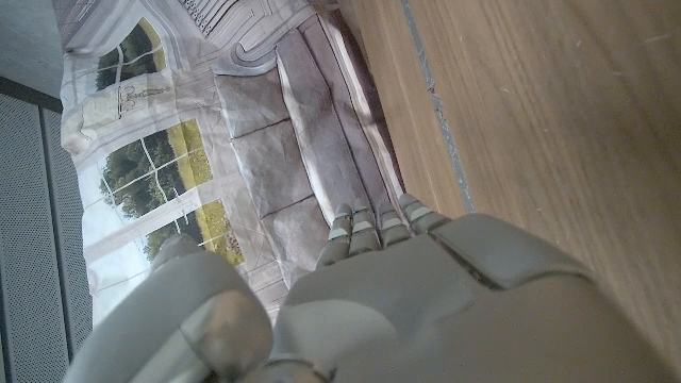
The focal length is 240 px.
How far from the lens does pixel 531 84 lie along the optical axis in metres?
0.146

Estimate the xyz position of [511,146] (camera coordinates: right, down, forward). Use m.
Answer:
(0.130, -0.035, 0.176)

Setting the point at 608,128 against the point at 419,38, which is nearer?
the point at 608,128

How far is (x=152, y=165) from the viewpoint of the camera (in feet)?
1.790

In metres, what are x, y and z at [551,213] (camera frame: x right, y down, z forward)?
(0.141, 0.010, 0.155)

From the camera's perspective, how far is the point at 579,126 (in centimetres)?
12.4

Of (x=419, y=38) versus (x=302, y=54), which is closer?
(x=419, y=38)

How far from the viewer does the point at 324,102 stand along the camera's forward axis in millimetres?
602

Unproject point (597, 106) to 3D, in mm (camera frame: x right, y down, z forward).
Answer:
(125, -39, 114)

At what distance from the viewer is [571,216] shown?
141 mm

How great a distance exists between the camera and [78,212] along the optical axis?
124.1 cm

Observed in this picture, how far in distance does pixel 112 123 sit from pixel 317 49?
506mm

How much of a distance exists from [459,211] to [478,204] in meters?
0.047

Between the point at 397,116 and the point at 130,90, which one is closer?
the point at 397,116

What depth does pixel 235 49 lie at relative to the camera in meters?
0.627

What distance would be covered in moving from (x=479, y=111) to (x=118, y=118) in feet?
2.383

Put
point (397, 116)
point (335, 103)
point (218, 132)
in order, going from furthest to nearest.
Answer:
point (335, 103)
point (218, 132)
point (397, 116)

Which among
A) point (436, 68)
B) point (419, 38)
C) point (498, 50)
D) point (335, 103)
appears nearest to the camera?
point (498, 50)

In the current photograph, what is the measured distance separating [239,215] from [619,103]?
561 millimetres

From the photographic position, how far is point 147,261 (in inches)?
22.50

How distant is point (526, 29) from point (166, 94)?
705mm

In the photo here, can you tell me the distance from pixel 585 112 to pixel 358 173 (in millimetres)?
458

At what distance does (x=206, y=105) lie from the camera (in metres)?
0.577
